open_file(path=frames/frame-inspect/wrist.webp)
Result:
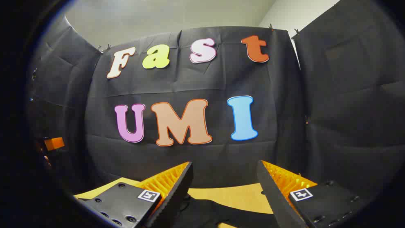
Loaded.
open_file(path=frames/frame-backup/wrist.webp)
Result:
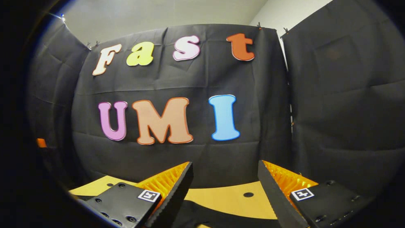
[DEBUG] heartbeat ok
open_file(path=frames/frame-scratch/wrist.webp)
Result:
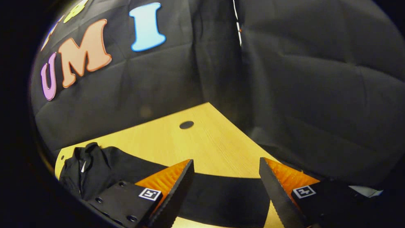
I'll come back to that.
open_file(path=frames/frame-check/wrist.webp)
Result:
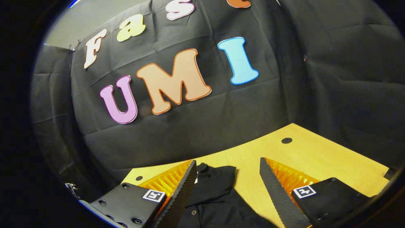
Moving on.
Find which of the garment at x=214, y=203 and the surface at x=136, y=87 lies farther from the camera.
the surface at x=136, y=87
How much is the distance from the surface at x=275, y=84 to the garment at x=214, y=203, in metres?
around 0.729 meters
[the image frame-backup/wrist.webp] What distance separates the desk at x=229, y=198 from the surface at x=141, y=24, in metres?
around 1.605 meters
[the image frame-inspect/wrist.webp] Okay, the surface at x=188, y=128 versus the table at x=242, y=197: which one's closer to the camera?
the table at x=242, y=197
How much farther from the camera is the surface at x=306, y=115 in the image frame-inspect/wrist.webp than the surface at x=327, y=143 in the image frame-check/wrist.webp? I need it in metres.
0.426 meters
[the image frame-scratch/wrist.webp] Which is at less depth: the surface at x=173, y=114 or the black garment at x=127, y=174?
the black garment at x=127, y=174
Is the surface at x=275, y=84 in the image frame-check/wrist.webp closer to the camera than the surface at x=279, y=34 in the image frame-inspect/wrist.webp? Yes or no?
yes
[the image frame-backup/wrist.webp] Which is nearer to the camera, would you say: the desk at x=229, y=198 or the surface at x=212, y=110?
the desk at x=229, y=198
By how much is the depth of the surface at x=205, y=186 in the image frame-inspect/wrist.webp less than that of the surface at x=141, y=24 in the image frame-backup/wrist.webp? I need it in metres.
0.126 meters
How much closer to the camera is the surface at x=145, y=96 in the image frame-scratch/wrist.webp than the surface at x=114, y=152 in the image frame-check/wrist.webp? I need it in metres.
0.182 meters
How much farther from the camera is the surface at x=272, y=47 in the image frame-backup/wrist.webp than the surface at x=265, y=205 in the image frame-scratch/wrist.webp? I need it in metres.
0.695 meters
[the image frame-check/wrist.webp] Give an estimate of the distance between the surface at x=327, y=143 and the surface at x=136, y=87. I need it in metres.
around 0.996 meters
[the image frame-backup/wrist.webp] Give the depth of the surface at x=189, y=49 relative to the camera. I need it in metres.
around 0.816 meters
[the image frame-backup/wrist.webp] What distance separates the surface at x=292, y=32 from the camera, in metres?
around 0.765 meters
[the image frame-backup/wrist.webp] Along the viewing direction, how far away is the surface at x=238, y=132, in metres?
around 0.762 meters
